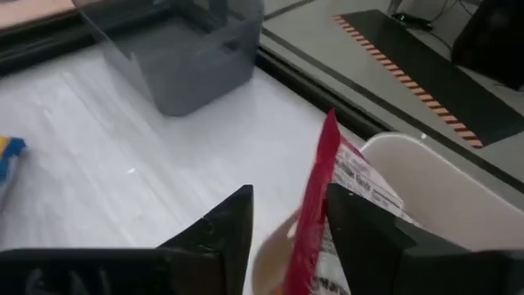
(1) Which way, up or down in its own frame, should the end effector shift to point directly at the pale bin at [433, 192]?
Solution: Down.
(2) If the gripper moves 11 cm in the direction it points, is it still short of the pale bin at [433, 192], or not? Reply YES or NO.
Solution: NO.
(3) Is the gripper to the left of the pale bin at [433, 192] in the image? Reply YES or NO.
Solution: YES.
